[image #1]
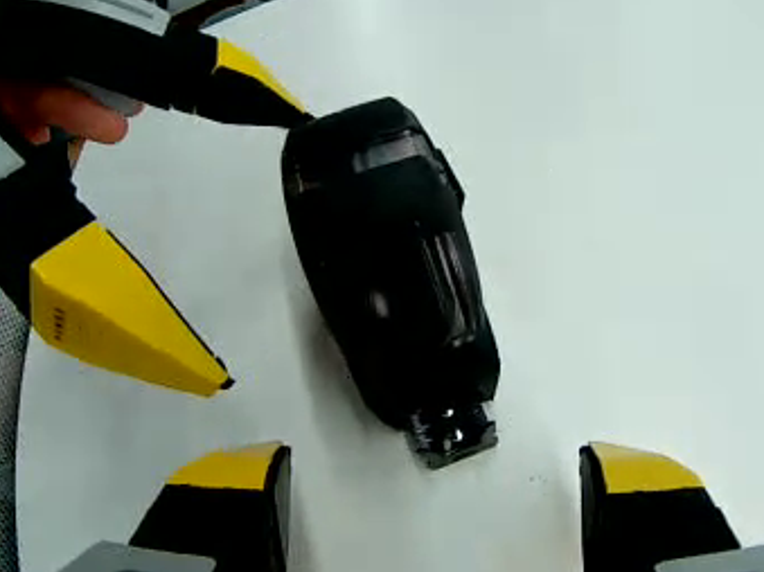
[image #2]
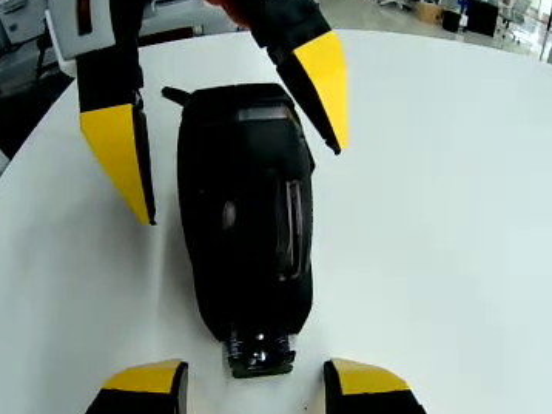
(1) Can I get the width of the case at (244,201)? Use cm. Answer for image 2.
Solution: 4.5 cm.
